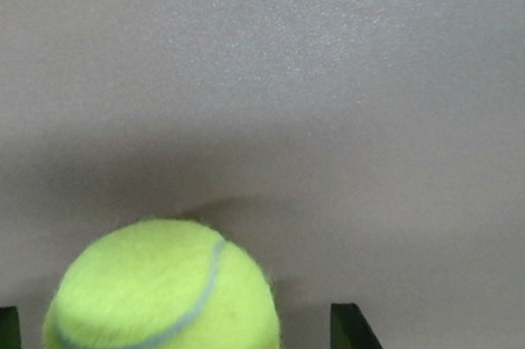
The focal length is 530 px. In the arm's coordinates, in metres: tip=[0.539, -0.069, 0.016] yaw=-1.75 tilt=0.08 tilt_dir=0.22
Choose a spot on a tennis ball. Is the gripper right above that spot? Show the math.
Tennis ball: at (162, 338)
Spot straight below the gripper: (175, 315)
Offset right in the image ≈ 0.000 m
Offset up in the image ≈ 0.009 m (measured parallel to the ground, though from here the point appears below the landing spot)
Image right, in the arm's axes = (cos(yaw), sin(yaw)) = (cos(-1.75), sin(-1.75)) = (-0.178, -0.984)
Image up, in the arm's axes = (-sin(yaw), cos(yaw)) = (0.984, -0.178)
Move = offset right · image right + offset up · image up = 0.000 · (-0.178, -0.984) + 0.009 · (0.984, -0.178) = (0.009, -0.002) m
Target = tip + move = (0.539, -0.069) + (0.009, -0.002) = (0.548, -0.071) m
Length of the move = √(0.009² + (-0.002)²) = 0.009 m
Lined up (within 0.02 m)? 0.009 < 0.02, so yes
